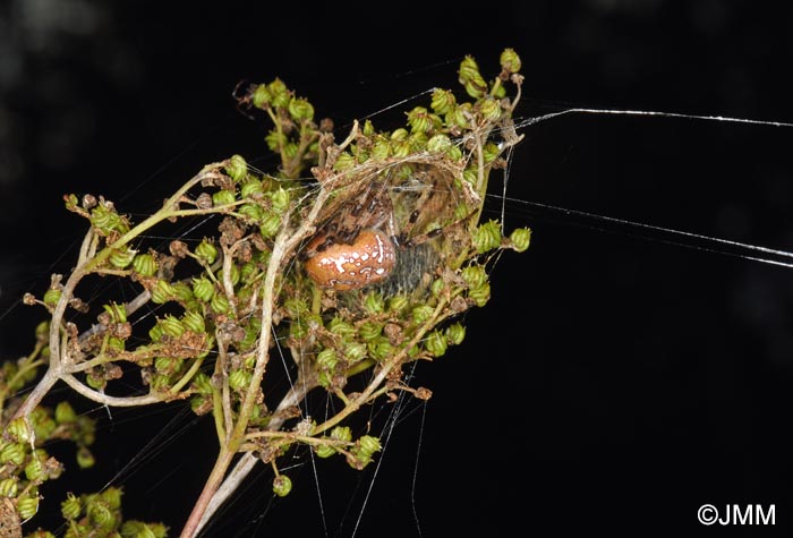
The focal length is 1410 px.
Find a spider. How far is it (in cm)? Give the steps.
Pixel: (376, 231)
Opposite edges: (310, 278), (448, 180)
Size in pixels = √((448 - 310)² + (278 - 180)²) = 169 px
Real size ≈ 2.2 cm
Depth = focal length · real size / size in pixels = 1410 · 2.2 / 169 = 18.4 cm
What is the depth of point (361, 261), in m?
0.18
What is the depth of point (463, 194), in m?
0.18
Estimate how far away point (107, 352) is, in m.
0.18
